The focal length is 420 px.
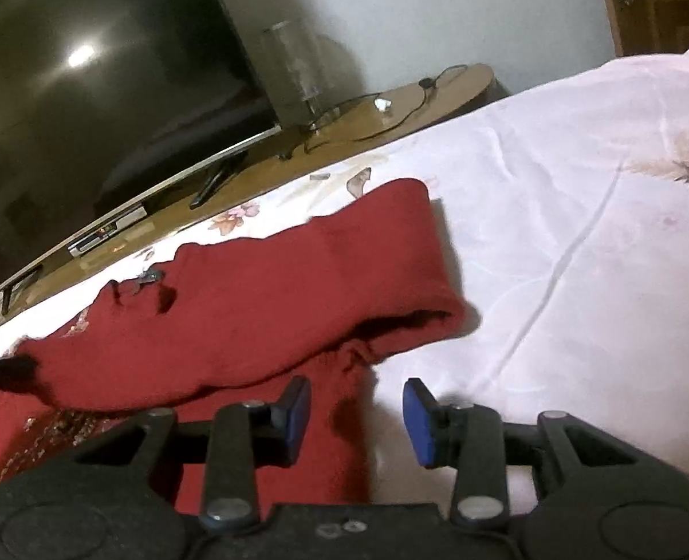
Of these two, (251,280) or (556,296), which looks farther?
(251,280)

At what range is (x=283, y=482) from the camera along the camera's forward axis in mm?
148

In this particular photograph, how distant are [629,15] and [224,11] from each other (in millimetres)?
991

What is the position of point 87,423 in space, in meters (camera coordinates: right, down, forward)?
(-0.177, 0.097, 0.242)

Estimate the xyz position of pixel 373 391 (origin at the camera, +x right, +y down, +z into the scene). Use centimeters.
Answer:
(1.3, 5.1, 18.9)

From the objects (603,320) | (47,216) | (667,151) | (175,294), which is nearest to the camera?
(603,320)

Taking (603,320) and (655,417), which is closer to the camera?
(655,417)

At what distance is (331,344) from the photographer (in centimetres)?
21.0

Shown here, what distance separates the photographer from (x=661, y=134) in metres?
0.264

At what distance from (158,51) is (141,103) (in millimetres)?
120

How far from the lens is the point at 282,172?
781 mm

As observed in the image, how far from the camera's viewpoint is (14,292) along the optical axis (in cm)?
105.0

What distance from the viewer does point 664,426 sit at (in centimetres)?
11.9

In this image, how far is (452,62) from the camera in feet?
3.230

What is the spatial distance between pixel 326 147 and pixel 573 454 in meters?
0.784

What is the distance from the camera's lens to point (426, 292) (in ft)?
0.668

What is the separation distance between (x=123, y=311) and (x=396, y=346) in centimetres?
27.1

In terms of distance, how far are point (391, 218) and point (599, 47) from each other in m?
1.158

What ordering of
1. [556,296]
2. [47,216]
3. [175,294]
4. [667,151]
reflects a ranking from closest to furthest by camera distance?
[556,296] < [667,151] < [175,294] < [47,216]

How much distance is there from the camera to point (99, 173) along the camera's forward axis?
852 mm

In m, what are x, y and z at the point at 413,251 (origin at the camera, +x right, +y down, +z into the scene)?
(0.039, -0.016, 0.238)

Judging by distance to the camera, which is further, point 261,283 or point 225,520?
point 261,283

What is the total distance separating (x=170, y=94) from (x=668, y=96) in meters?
0.852
